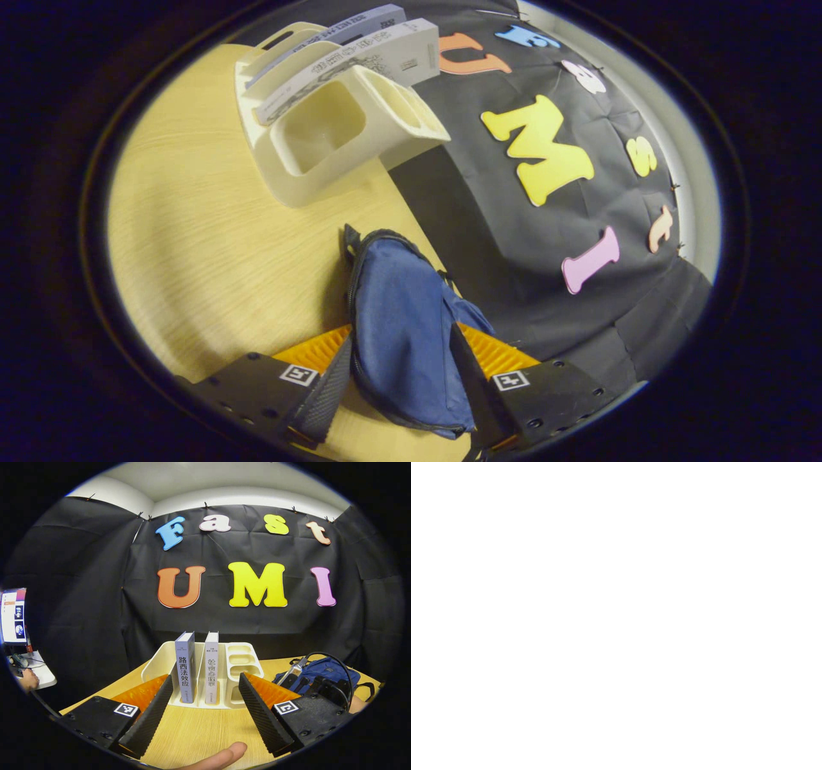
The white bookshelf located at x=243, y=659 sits 0.425 m from the camera.
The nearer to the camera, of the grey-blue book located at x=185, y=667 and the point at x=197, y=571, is the grey-blue book located at x=185, y=667.
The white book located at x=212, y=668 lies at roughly 0.331 m from the camera.
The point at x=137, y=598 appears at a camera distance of 0.816 m.
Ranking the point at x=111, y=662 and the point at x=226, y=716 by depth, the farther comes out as the point at x=111, y=662.
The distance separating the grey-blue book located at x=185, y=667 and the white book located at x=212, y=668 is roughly 0.067 m.
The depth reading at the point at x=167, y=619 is 0.797 m.
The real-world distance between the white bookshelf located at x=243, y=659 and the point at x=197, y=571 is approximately 0.625 m.
